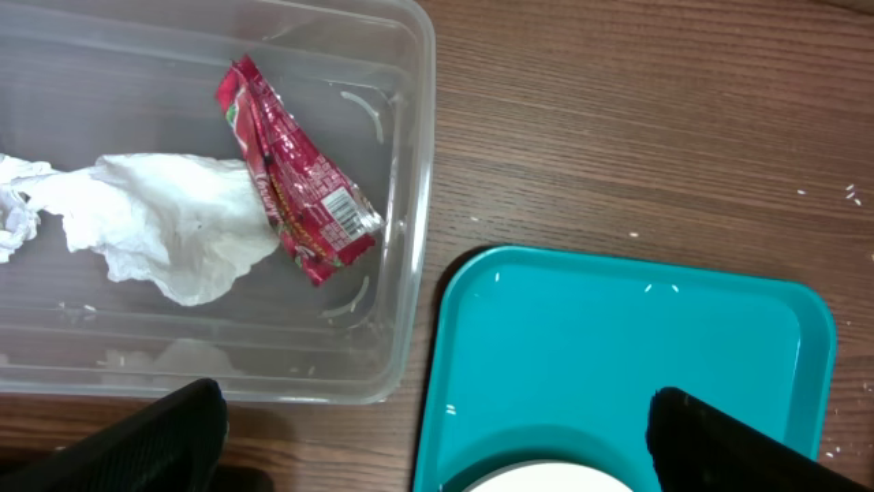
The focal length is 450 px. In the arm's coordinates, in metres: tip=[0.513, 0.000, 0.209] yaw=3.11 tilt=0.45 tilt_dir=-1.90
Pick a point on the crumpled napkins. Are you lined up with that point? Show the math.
Crumpled napkins: pixel (165, 233)
Going straight down, the gripper lands at: (402, 316)
Gap right in the image ≈ -0.126 m
Gap up in the image ≈ 0.035 m
Image right, in the arm's axes = (cos(yaw), sin(yaw)) = (cos(3.11), sin(3.11)) = (-1.000, 0.032)
Image up, in the arm's axes = (-sin(yaw), cos(yaw)) = (-0.032, -1.000)
Move = gap right × image right + gap up × image up = -0.126 × (-1.000, 0.032) + 0.035 × (-0.032, -1.000) = (0.125, -0.039) m
Goal = tip + move = (0.513, 0.000) + (0.125, -0.039) = (0.638, -0.039) m
Distance to move = √(0.125² + (-0.039)²) = 0.131 m
Lined up (within 0.02 m)? 0.131 ≥ 0.02, so no
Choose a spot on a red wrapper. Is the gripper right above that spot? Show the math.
Red wrapper: pixel (294, 170)
Going straight down, the gripper lands at: (402, 316)
Gap right in the image ≈ -0.061 m
Gap up in the image ≈ 0.074 m
Image right, in the arm's axes = (cos(yaw), sin(yaw)) = (cos(3.11), sin(3.11)) = (-1.000, 0.032)
Image up, in the arm's axes = (-sin(yaw), cos(yaw)) = (-0.032, -1.000)
Move = gap right × image right + gap up × image up = -0.061 × (-1.000, 0.032) + 0.074 × (-0.032, -1.000) = (0.059, -0.076) m
Goal = tip + move = (0.513, 0.000) + (0.059, -0.076) = (0.572, -0.076) m
Distance to move = √(0.059² + (-0.076)²) = 0.096 m
Lined up (within 0.02 m)? 0.096 ≥ 0.02, so no
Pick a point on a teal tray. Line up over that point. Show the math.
Teal tray: pixel (642, 343)
Going straight down, the gripper lands at: (402, 316)
Gap right in the image ≈ 0.184 m
Gap up in the image ≈ -0.041 m
Image right, in the arm's axes = (cos(yaw), sin(yaw)) = (cos(3.11), sin(3.11)) = (-1.000, 0.032)
Image up, in the arm's axes = (-sin(yaw), cos(yaw)) = (-0.032, -1.000)
Move = gap right × image right + gap up × image up = 0.184 × (-1.000, 0.032) + (-0.041) × (-0.032, -1.000) = (-0.183, 0.047) m
Goal = tip + move = (0.513, 0.000) + (-0.183, 0.047) = (0.330, 0.047) m
Distance to move = √((-0.183)² + 0.047²) = 0.189 m
Lined up before moving (within 0.02 m)? 0.189 ≥ 0.02, so no
